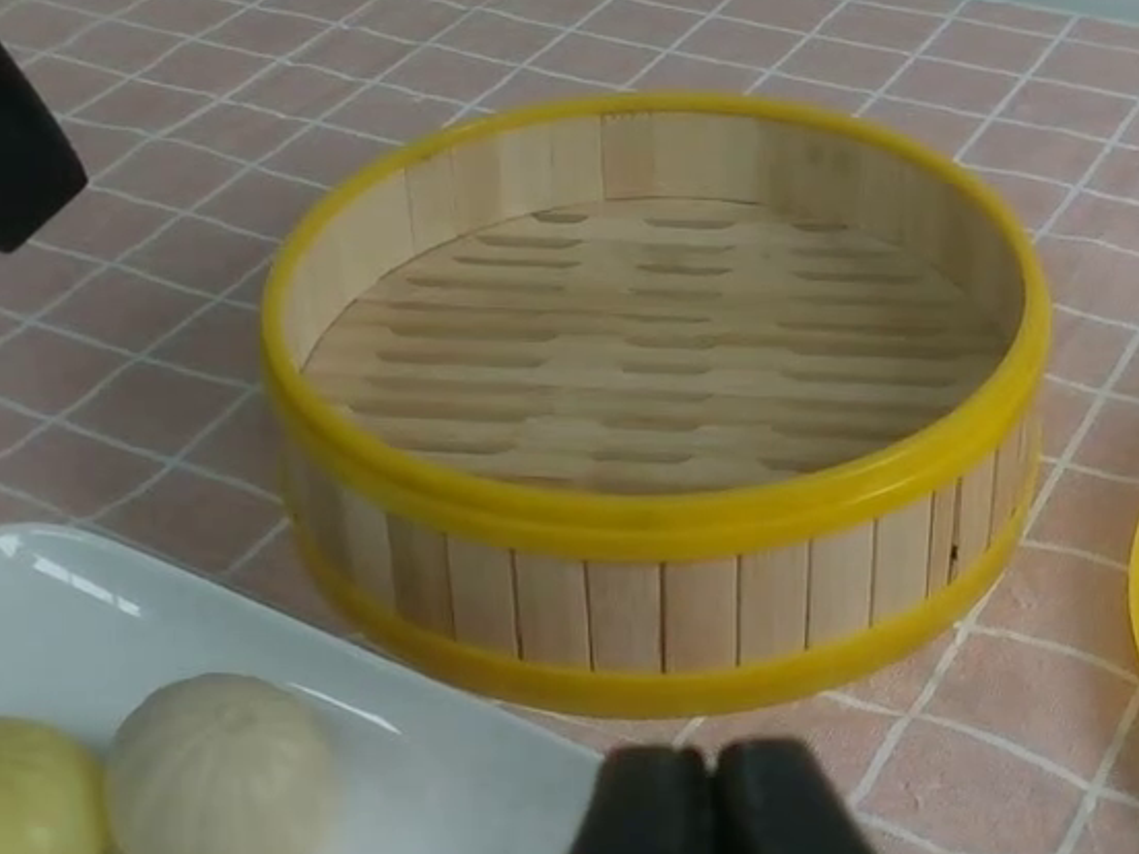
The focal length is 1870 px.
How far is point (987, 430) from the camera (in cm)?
47.7
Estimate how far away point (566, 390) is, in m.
0.552
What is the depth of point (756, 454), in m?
0.515
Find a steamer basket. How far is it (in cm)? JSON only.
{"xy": [659, 310], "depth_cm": 58.9}
